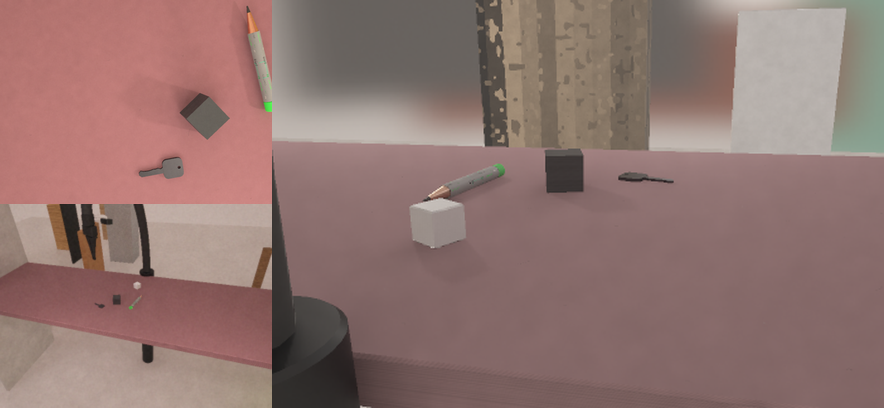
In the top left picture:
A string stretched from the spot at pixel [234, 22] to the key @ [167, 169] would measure 205 millimeters.
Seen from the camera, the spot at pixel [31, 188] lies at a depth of 364 millimeters.
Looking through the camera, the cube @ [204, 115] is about 328 millimeters away.
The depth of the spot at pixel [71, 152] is 360 millimeters.
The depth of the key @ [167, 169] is 369 millimeters.
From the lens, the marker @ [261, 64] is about 346 millimeters away.
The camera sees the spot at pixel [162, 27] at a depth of 345 millimeters.
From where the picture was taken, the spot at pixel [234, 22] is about 350 millimeters away.
